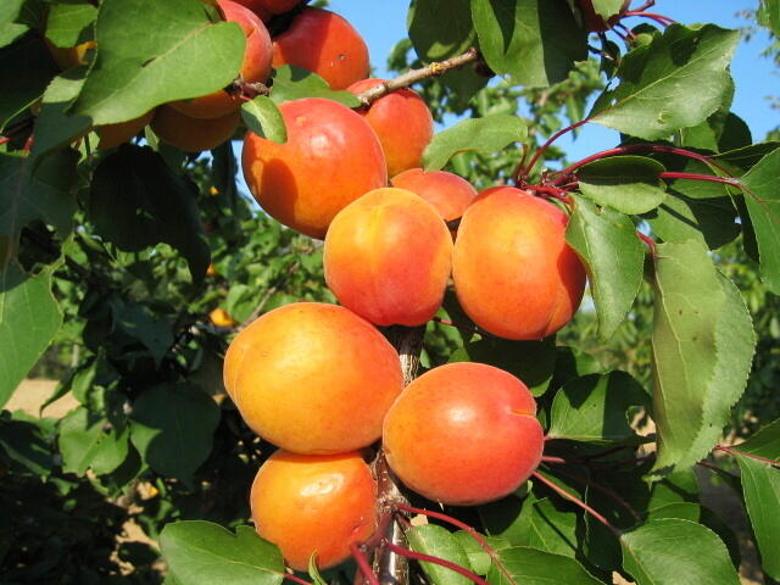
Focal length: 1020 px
**Hey, how wide's the apricot stem at x=418, y=76?**
Around 0.4 centimeters.

**How far should the jaws open to grab the red-blushed apricot at x=313, y=378?**
Around 4.5 centimeters.

**Could you estimate how far the apricot stem at x=418, y=76 is from the camera?**
Around 37.4 centimeters.

